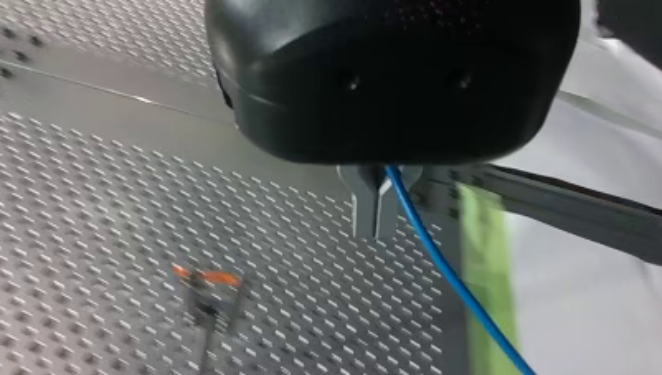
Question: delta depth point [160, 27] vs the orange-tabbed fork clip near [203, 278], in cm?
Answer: 20.3 cm

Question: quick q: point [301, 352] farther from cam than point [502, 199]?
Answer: no

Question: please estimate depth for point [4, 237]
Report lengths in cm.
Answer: 41.4 cm

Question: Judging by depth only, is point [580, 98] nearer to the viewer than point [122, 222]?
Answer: no

